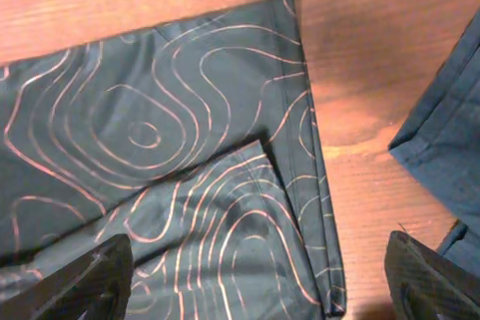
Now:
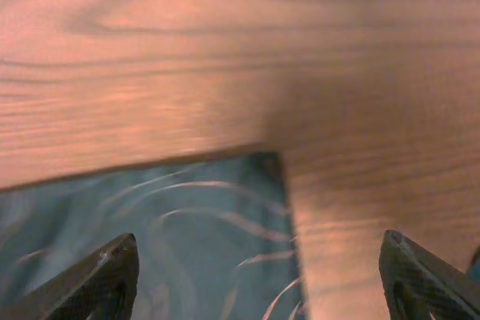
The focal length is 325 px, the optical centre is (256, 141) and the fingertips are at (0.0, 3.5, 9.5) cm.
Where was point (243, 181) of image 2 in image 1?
[264, 24]
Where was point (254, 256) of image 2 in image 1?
[274, 78]
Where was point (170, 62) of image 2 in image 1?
out of view
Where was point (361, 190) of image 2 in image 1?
[357, 27]
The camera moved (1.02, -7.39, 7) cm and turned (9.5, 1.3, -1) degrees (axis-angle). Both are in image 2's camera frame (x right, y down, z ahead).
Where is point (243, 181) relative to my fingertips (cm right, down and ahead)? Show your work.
Match in image 1: (264, 24)
Lens distortion: small
Without the rotation = (264, 24) rotated by (-9.5, -1.3, 1) degrees = (258, 82)
Disparity in y = 82 - 181 = -99 px
Pixels from centre = 82 - 141 = -59 px
Depth = (focal length * move down - pixels from centre * move ahead) / disparity = (325 * (-7.39) - (-59) * 7) / (-99) = (-2401.75 - (-413)) / (-99) = -1988.75 / (-99) = 20.1 cm
Right of the camera = (x - centre x) * depth / focal length = (243 - 256) * 20.1 / 325 = -0.8 cm
Down from the camera = (y - centre y) * depth / focal length = (181 - 141) * 20.1 / 325 = 2.5 cm
From the fingertips = (right, down, depth) - fingertips = (-0.8, 2.5, 20.1) - (0.0, 3.5, 9.5) = (-0.8, -1.0, 10.6) cm
Is that point where the fingertips would close? no
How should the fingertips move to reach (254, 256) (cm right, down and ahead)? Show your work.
Match in image 1: (274, 78)
Lens distortion: small
Without the rotation = (274, 78) rotated by (-9.5, -1.3, 1) degrees = (267, 133)
Disparity in y = 133 - 256 = -123 px
Pixels from centre = 133 - 141 = -8 px
Depth = (focal length * move down - pixels from centre * move ahead) / disparity = (325 * (-7.39) - (-8) * 7) / (-123) = (-2401.75 - (-56)) / (-123) = -2345.75 / (-123) = 19.1 cm
Right of the camera = (x - centre x) * depth / focal length = (254 - 256) * 19.1 / 325 = -0.1 cm
Down from the camera = (y - centre y) * depth / focal length = (256 - 141) * 19.1 / 325 = 6.8 cm
From the fingertips = (right, down, depth) - fingertips = (-0.1, 6.8, 19.1) - (0.0, 3.5, 9.5) = (-0.1, 3.3, 9.6) cm
Is that point where the fingertips would close? no
